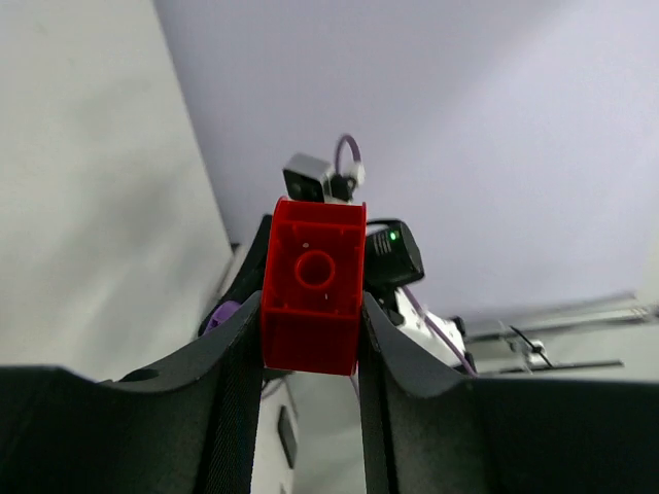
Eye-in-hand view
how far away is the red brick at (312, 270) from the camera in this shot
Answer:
0.131 m
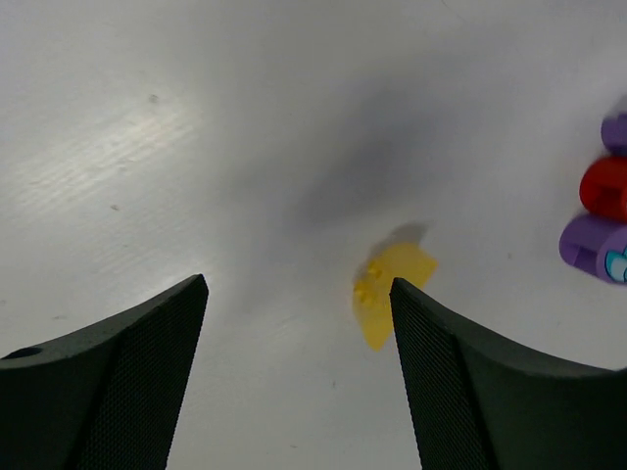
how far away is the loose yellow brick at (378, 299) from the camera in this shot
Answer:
0.229 m
